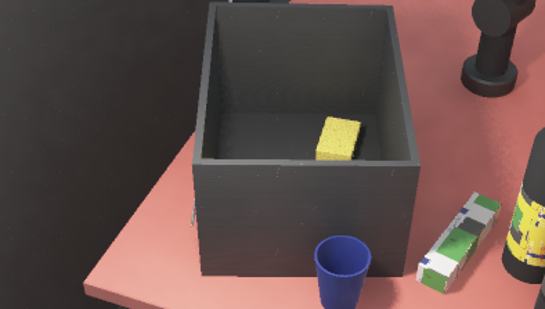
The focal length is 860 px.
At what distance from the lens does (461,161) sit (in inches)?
58.20

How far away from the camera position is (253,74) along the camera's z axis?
151.7 cm

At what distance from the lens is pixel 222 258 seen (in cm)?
125.2

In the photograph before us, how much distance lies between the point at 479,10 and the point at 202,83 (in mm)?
557

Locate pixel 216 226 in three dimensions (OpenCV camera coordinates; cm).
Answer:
(-7.8, 10.1, 121.0)

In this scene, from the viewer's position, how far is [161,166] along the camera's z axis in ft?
7.035

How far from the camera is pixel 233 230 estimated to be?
1.215 metres

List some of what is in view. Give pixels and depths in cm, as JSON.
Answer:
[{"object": "sponge", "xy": [338, 140], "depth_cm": 146.6}, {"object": "box", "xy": [458, 243], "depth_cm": 127.9}]

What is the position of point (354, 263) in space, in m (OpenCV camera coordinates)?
(0.118, 0.156, 1.227)

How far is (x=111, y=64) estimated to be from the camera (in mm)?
1788

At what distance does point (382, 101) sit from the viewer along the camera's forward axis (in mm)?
1466

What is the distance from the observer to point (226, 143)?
1.507 m

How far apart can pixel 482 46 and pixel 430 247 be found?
453mm

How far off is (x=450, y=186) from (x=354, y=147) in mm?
173

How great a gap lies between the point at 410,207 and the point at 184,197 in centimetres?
40.1
